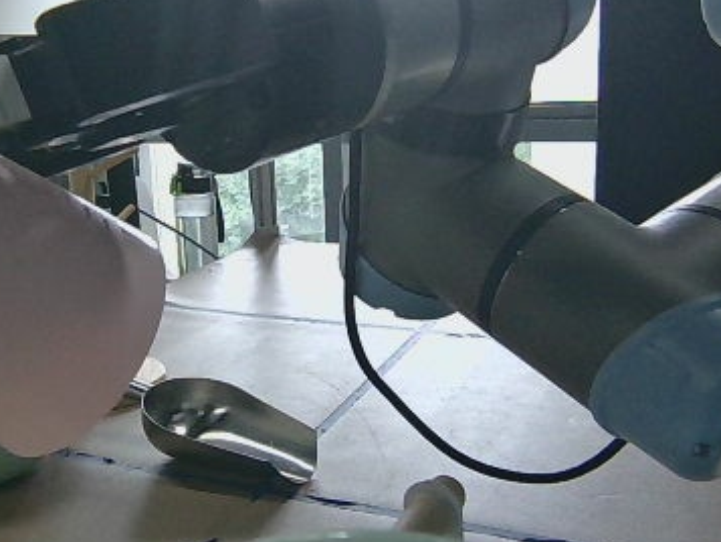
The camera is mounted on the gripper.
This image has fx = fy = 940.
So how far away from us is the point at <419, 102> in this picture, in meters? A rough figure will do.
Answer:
0.35
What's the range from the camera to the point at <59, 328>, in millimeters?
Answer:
328
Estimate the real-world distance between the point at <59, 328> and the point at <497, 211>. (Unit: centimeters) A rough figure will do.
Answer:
17
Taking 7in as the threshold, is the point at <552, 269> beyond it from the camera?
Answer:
Yes
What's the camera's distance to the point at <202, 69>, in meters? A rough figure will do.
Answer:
0.30
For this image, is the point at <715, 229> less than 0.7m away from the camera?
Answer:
Yes
